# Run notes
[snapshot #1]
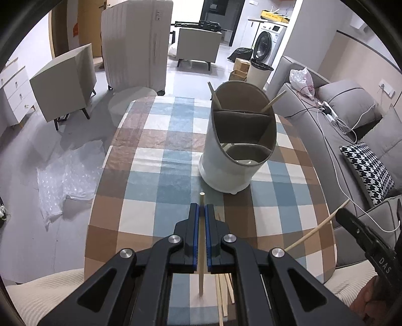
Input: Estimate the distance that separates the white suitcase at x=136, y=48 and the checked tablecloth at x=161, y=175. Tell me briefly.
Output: approx 766 millimetres
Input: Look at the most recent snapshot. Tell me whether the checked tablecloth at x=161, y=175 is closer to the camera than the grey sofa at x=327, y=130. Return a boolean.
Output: true
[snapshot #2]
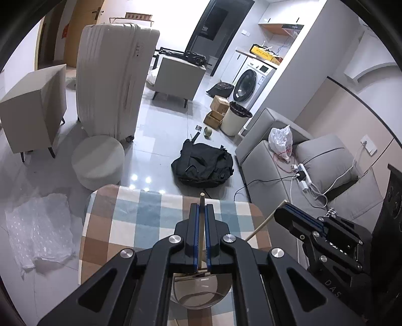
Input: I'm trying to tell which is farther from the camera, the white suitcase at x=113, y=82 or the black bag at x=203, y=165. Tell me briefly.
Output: It's the black bag.
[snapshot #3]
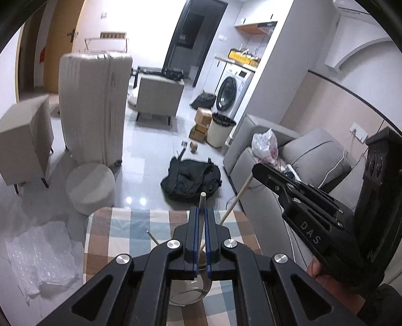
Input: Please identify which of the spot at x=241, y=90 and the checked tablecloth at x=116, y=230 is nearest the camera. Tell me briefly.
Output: The nearer one is the checked tablecloth at x=116, y=230.
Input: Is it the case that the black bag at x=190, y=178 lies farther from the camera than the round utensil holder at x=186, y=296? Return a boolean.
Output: true
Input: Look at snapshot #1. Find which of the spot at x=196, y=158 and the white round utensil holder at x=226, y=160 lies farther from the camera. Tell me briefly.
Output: The spot at x=196, y=158 lies farther out.
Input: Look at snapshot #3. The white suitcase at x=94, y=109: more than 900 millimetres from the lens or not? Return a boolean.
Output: false
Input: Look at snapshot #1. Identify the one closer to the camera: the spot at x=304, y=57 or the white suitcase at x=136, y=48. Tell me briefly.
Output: I'd say the white suitcase at x=136, y=48.
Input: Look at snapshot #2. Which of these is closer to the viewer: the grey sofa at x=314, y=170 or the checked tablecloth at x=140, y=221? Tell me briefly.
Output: Should be the checked tablecloth.
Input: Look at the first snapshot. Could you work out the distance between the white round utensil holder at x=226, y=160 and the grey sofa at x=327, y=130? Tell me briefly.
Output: Around 735 millimetres.
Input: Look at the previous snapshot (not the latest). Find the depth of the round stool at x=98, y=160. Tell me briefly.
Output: I'd estimate 584 millimetres.
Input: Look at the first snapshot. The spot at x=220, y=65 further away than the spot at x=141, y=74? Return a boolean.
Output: true
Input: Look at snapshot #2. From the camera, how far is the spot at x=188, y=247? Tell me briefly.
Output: Its depth is about 71 millimetres.
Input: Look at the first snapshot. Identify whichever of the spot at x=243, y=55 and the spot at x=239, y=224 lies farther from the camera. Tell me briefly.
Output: The spot at x=243, y=55, it's more distant.
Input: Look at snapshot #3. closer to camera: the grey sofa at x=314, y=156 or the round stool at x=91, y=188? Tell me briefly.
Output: The closer one is the round stool.
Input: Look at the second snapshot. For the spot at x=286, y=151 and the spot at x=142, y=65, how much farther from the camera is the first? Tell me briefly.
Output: The spot at x=286, y=151 is 327 millimetres farther back.
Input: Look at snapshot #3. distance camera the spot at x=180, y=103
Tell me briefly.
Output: Estimated at 2322 millimetres.
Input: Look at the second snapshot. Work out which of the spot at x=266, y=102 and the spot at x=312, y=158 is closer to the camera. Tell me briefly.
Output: The spot at x=312, y=158.
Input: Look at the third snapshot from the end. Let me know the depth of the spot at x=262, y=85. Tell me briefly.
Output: About 1313 millimetres from the camera.
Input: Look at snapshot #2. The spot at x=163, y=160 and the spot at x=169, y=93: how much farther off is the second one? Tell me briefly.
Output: By about 407 millimetres.
